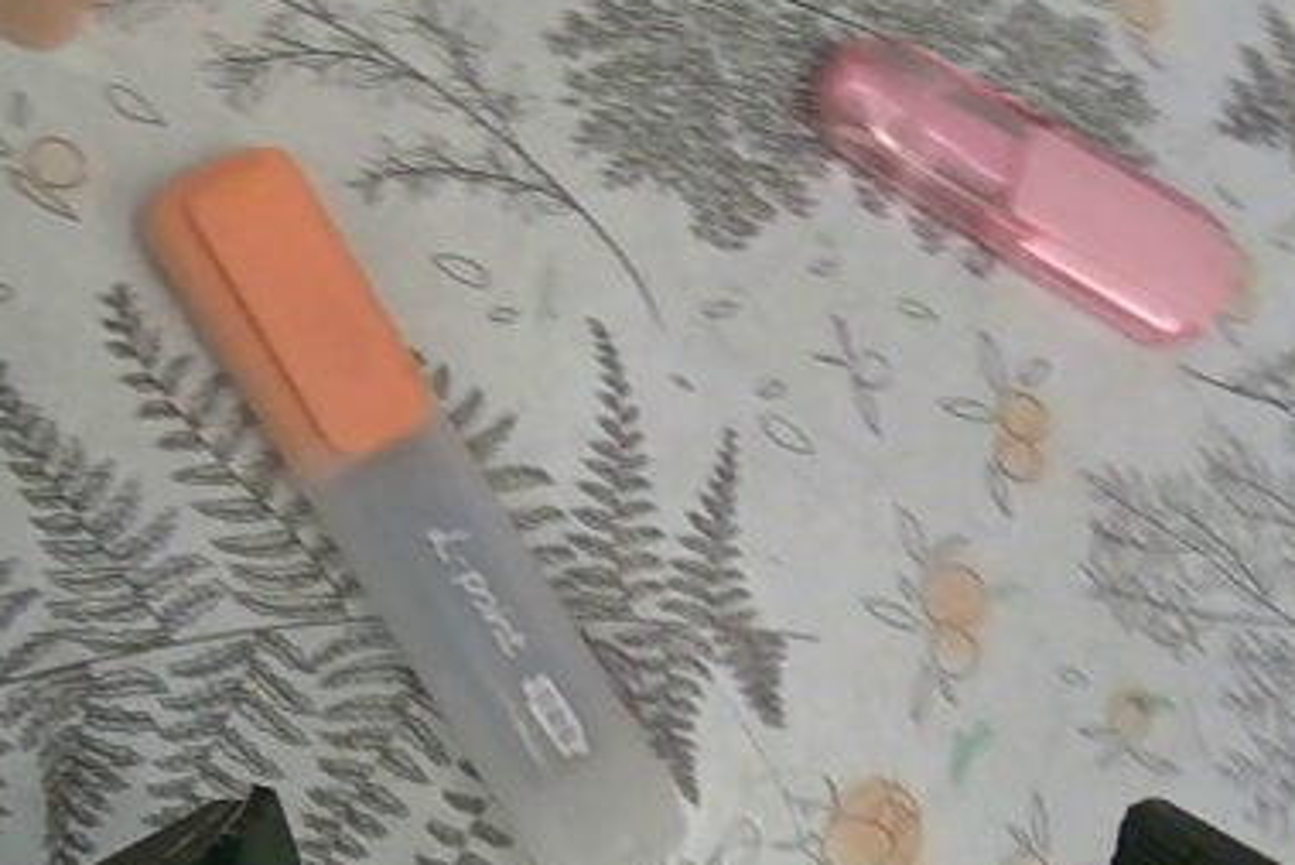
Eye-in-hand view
The width of the pink highlighter at pixel (1067, 213) is 0.024 m.
From the lens, the pink highlighter at pixel (1067, 213) is about 0.259 m away.
At full length, the pink highlighter at pixel (1067, 213) measures close to 0.087 m.
The distance from the camera to the orange highlighter at pixel (244, 237) comes out to 0.198 m.
